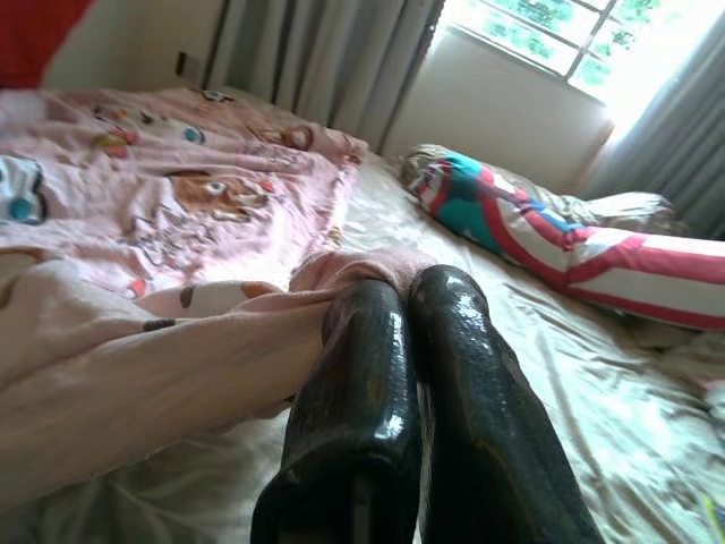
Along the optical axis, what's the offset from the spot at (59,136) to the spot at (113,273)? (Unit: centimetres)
-20.2
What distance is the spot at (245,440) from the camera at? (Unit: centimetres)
46.4
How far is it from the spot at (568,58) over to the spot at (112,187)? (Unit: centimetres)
154.9
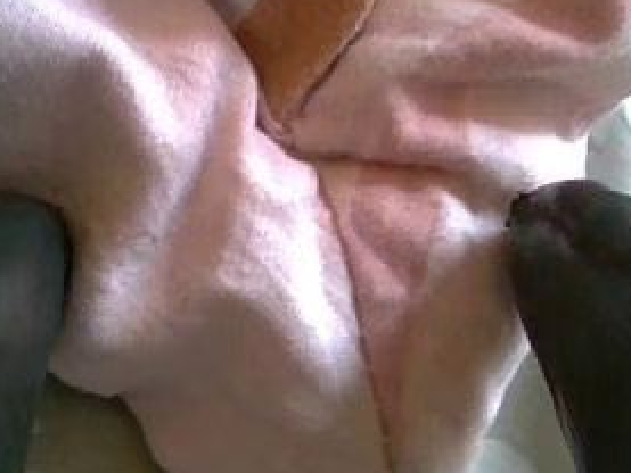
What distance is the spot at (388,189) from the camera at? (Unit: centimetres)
10.3
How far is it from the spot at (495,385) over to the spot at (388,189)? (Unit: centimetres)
2.7
